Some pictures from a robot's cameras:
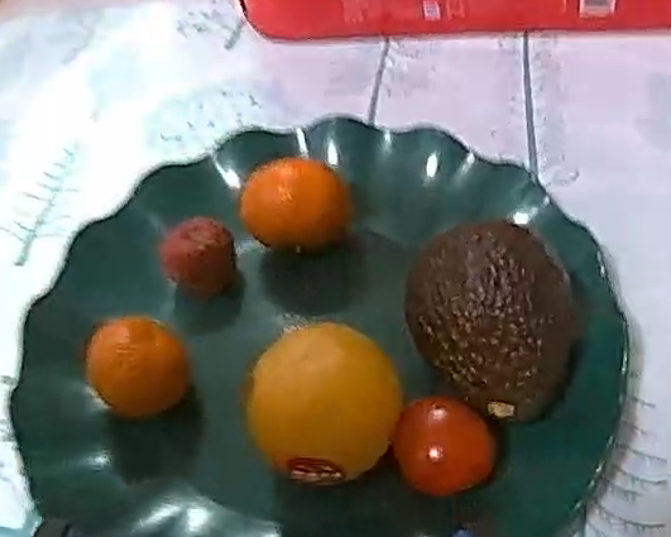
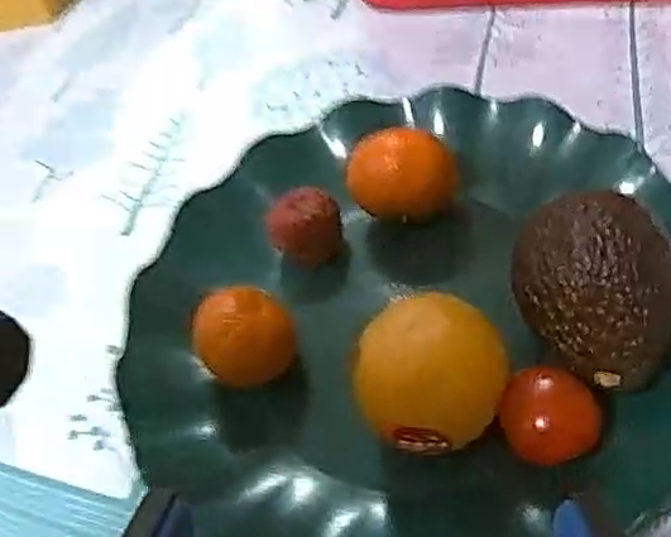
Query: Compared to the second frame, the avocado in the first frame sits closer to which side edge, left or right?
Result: left
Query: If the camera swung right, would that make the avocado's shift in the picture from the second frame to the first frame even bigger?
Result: yes
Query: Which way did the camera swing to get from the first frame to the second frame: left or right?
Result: left
